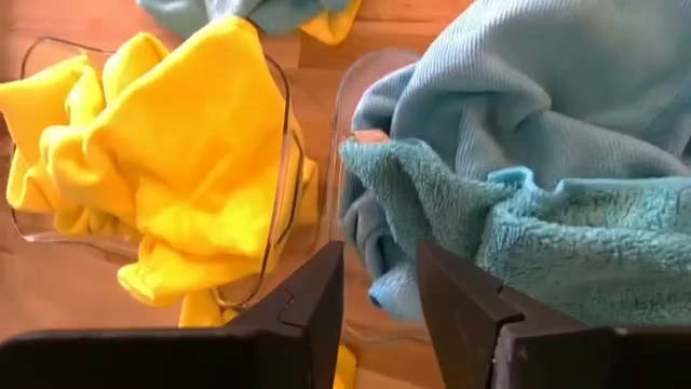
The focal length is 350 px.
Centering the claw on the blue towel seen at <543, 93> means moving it 0.087 m right and 0.042 m up.
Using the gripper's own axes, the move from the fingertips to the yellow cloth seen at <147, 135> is 0.146 m left, 0.012 m up and 0.133 m forward.
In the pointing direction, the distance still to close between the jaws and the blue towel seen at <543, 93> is 0.090 m.
